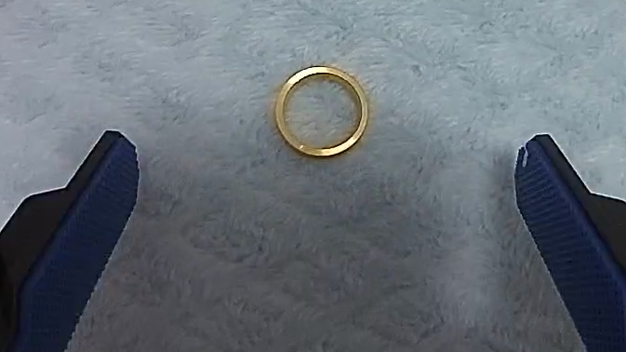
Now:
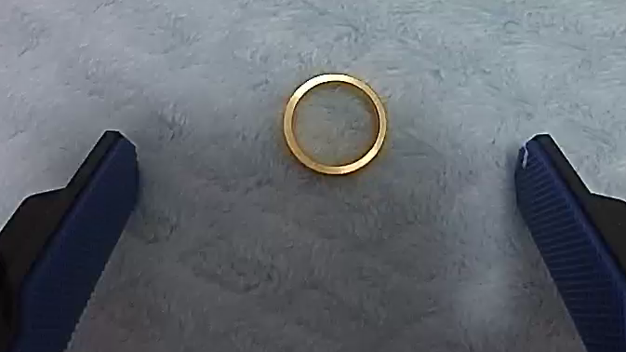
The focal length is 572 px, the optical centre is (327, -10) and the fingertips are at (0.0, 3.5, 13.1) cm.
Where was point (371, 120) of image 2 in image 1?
[355, 109]
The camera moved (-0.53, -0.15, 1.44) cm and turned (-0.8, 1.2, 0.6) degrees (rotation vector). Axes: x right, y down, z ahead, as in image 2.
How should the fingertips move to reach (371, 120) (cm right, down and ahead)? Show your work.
Same point in image 1: (355, 109)
Lens distortion: small
Corrected for the turn = (355, 109) rotated by (0.8, -1.2, -0.6) degrees = (344, 100)
Shift in x = 344 - 371 = -27 px
Pixels from centre = 344 - 327 = 17 px
Depth = (focal length * move right - pixels from centre * move ahead) / shift = (572 * (-0.53) - 17 * 1.44) / (-27) = (-303.16 - 24.48) / (-27) = -327.64 / (-27) = 12.1 cm
Right of the camera = (x - centre x) * depth / focal length = (371 - 327) * 12.1 / 572 = 0.9 cm
Down from the camera = (y - centre y) * depth / focal length = (120 - (-10)) * 12.1 / 572 = 2.8 cm
Offset = (right, down, depth) - fingertips = (0.9, 2.8, 12.1) - (0.0, 3.5, 13.1) = (0.9, -0.7, -1.0) cm
Would closing now pinch that exact spot? yes
